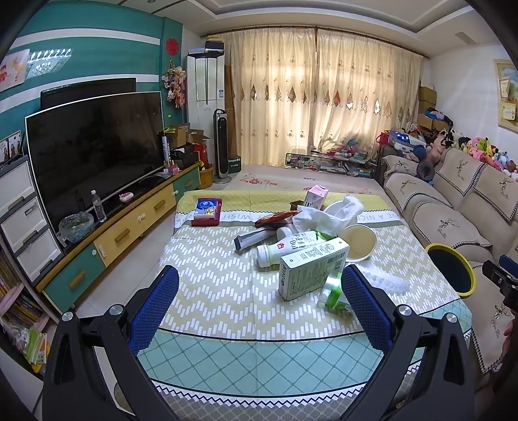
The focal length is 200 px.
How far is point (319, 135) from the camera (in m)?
2.746
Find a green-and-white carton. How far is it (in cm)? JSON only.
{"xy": [312, 268], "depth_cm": 28.3}
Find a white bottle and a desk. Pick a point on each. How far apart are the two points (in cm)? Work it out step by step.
White bottle: at (287, 247), depth ≈ 34.4 cm
Desk: at (226, 349), depth ≈ 22.2 cm
Gap in the image plane ≈ 15.6 cm
Depth gap = 34.4 - 22.2 = 12.2 cm
Distance = sqrt(gap in the image plane^2 + depth gap^2) = sqrt(15.6^2 + 12.2^2) = 19.8 cm
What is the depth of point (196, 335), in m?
0.237
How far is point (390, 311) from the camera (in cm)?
6.3
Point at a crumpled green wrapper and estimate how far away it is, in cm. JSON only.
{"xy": [331, 293], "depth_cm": 26.4}
